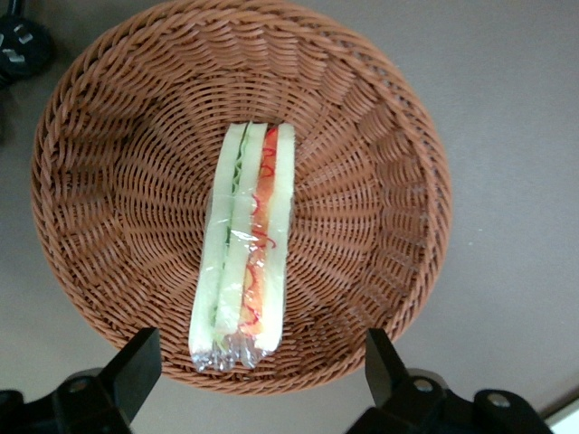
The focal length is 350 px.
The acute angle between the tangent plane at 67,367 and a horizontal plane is 0°.
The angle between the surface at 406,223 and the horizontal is 65°.
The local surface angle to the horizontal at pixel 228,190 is 44°.
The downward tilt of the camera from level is 71°.
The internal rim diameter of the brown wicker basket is 28 centimetres.
